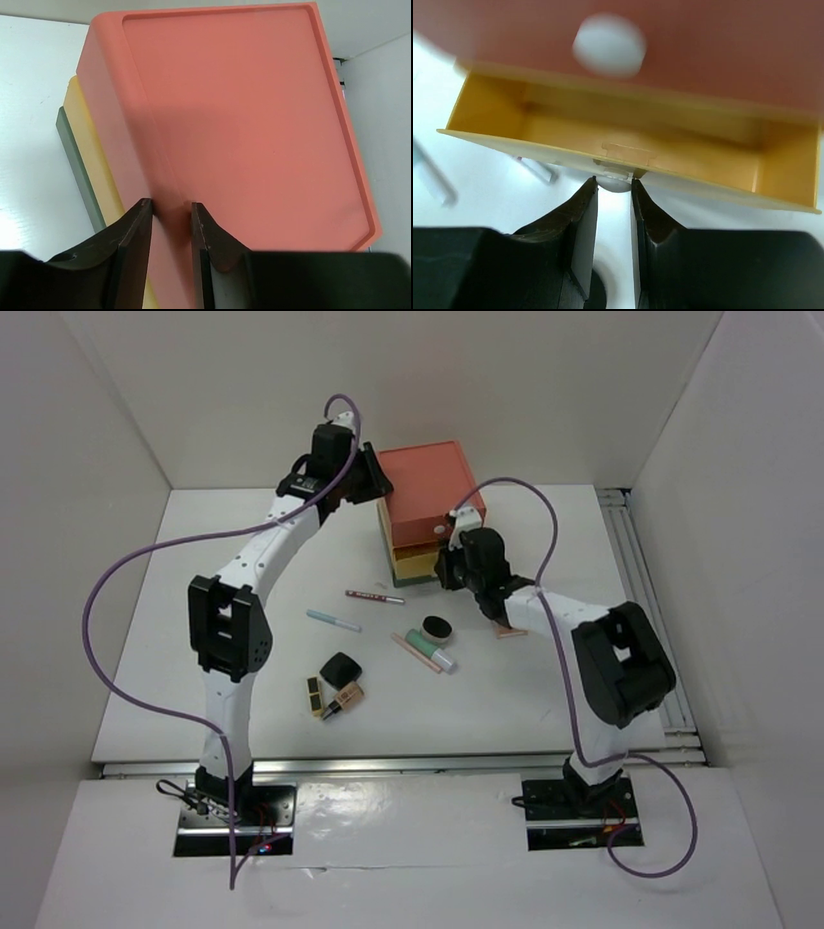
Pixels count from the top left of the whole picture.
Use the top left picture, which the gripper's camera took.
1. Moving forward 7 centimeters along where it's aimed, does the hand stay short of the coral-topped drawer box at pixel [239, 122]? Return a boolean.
False
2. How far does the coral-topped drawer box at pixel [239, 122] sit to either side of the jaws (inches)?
Right 1.6 inches.
